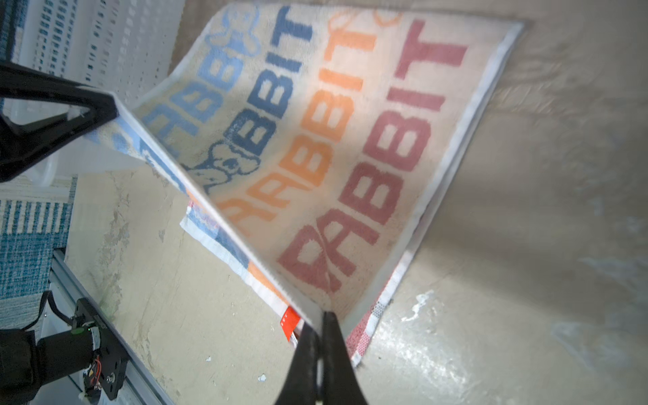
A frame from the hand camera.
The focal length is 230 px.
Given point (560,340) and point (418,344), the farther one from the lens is point (418,344).
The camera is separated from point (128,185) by 38 centimetres.
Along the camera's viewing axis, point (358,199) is 17 centimetres out.
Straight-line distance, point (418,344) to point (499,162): 12 centimetres.
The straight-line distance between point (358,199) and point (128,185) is 40 centimetres.
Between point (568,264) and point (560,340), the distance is 4 centimetres.
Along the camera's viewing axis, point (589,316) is 12 centimetres out.
